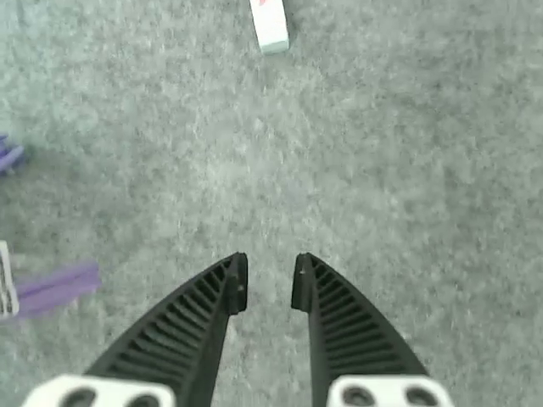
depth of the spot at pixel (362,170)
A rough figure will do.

0.22 m

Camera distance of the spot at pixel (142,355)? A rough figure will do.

0.09 m

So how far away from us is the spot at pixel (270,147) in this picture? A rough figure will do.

0.22 m

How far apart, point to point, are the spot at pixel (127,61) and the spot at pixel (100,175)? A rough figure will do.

0.07 m

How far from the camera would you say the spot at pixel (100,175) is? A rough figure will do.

0.23 m

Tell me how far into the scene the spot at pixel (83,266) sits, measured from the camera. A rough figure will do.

0.23 m

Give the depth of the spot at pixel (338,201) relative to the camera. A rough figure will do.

0.22 m

